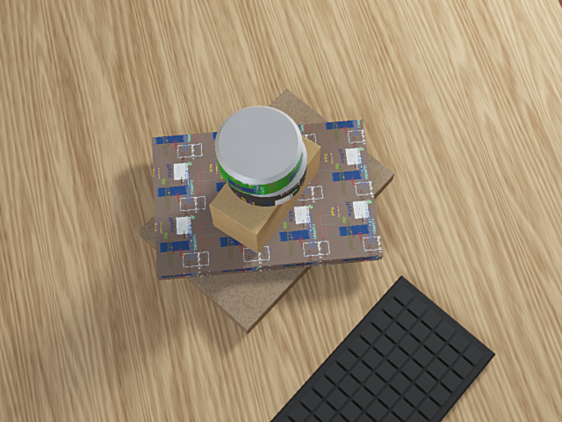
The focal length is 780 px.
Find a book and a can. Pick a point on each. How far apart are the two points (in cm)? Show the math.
Book: at (303, 235), depth ~ 85.7 cm
Can: at (258, 149), depth ~ 74.9 cm
Difference across the image ~ 9.7 cm
Depth difference = 85.7 - 74.9 = 10.8 cm
Distance = sqrt(difference across the image**2 + depth difference**2) = sqrt(9.7**2 + 10.8**2) = 14.5 cm
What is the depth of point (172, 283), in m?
0.874
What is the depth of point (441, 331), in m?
0.836
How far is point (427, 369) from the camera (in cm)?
82.1
